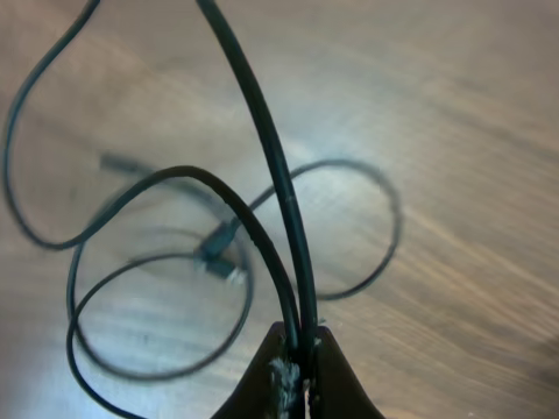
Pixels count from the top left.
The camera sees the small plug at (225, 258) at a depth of 30.1 cm.
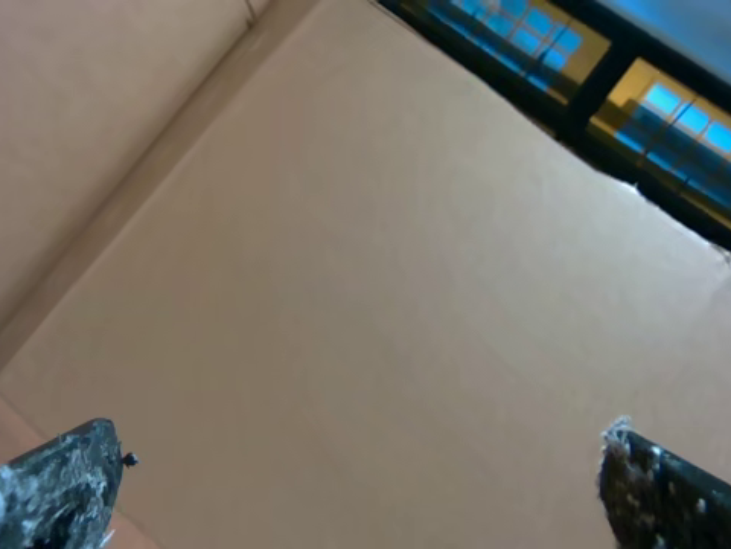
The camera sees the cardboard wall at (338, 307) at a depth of 66.3 cm.
